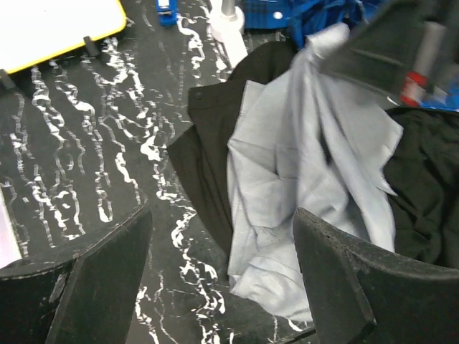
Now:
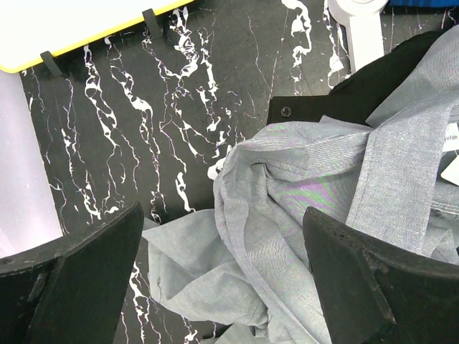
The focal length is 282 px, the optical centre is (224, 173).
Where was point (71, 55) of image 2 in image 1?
[20, 75]
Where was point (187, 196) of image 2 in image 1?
[127, 170]
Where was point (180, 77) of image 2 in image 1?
[114, 83]
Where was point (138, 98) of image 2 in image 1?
[81, 102]
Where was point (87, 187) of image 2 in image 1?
[37, 179]
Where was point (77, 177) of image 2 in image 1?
[27, 172]
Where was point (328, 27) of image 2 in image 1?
[213, 44]
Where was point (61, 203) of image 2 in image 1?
[10, 198]
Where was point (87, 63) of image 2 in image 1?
[34, 80]
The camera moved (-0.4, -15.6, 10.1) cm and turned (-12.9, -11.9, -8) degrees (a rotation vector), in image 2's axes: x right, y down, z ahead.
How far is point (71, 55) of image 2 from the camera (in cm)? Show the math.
Same point in image 1: (20, 75)
Lens distortion: small
With the camera's turn undone = (20, 75) rotated by (12.9, 11.9, 8) degrees = (100, -11)
Parallax in y = -11 - 55 = -66 px
Pixels from centre = -11 - 173 = -184 px
Depth = (focal length · move down - pixels from centre · move ahead) / parallax = (282 · (-15.6) - (-184) · 10.1) / (-66) = (-4399.2 - (-1858.4)) / (-66) = -2540.8 / (-66) = 38.5 cm
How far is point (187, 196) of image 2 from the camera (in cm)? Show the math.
Same point in image 1: (127, 170)
Lens distortion: small
With the camera's turn undone = (127, 170) rotated by (12.9, 11.9, 8) degrees = (193, 98)
Parallax in y = 98 - 196 = -98 px
Pixels from centre = 98 - 173 = -75 px
Depth = (focal length · move down - pixels from centre · move ahead) / parallax = (282 · (-15.6) - (-75) · 10.1) / (-98) = (-4399.2 - (-757.5)) / (-98) = -3641.7 / (-98) = 37.2 cm
